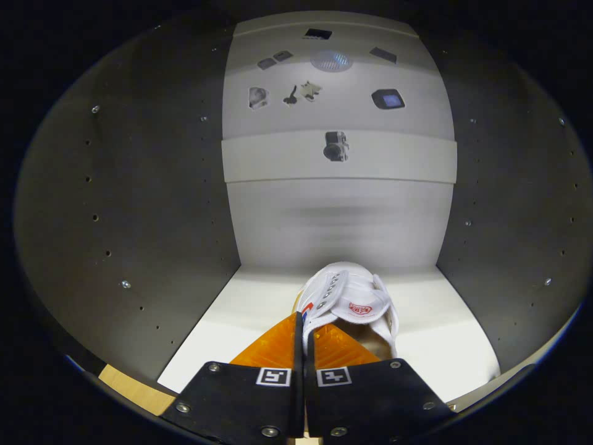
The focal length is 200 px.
What's the depth to the pale back panel seen at (337, 216)?
(A) 27.4cm
(B) 46.6cm
-> A
How far do you reckon the pale back panel seen at (337, 216) is from the horizontal strip seen at (275, 157)?
(A) 12.5cm
(B) 5.9cm
-> A
Tell me how far into the scene the horizontal strip seen at (275, 157) sits, measured from the camera.
(A) 12.9cm
(B) 18.3cm
(C) 25.9cm
(D) 9.1cm
-> C
Along the viewing direction, how far away is the point at (409, 188)?
(A) 6.9cm
(B) 24.3cm
(C) 12.9cm
-> B
Could you work out the distance between the point at (327, 101) and the point at (199, 124)?
(A) 34.6cm
(B) 16.9cm
-> B
distance from camera to the point at (327, 101)?
(A) 93.5cm
(B) 22.5cm
(C) 45.9cm
(D) 190.8cm
-> B
